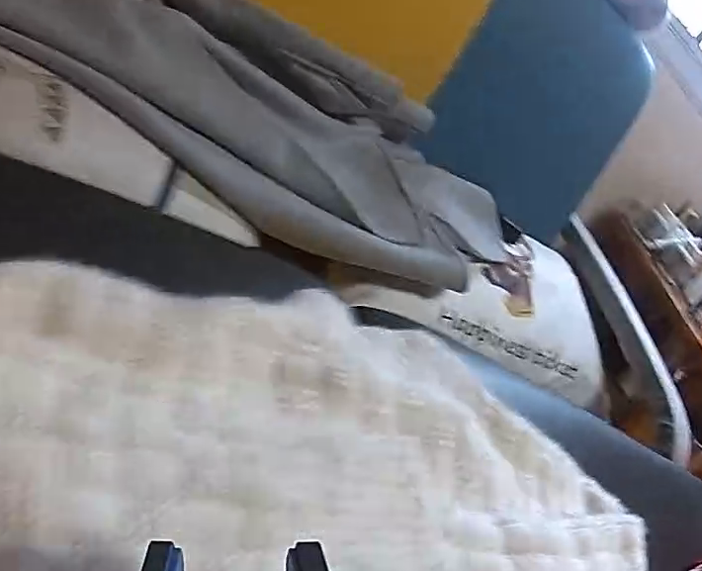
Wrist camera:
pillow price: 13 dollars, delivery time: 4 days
- which is nearer, pixel x=456, y=322 or the grey garment located at x=247, y=102
Use a full sentence.
- Of pixel x=456, y=322 and the grey garment located at x=247, y=102, the shallower in depth is the grey garment located at x=247, y=102.
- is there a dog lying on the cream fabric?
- no, there's no dog
- At what distance from the camera does the printed white pillow located at x=10, y=102 appear (centimetres)? Use a full sentence.
- Relative to the camera, the printed white pillow located at x=10, y=102 sits at a depth of 45 cm.
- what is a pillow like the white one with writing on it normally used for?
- it's used for resting your head or back on.
- From the camera's point of view, which is nearer: the spot located at x=49, y=419 or pixel x=655, y=502? Use a full sentence.
- Of the spot located at x=49, y=419 and pixel x=655, y=502, the camera is closer to the spot located at x=49, y=419.
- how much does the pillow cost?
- 13 dollars
- Length of the straight line joining the grey garment located at x=247, y=102 and the printed white pillow located at x=10, y=102 (centimetres)? Use a full sentence.
- The 3D distance between the grey garment located at x=247, y=102 and the printed white pillow located at x=10, y=102 comes to 25 cm.
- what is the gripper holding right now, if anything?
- nothing, it's empty
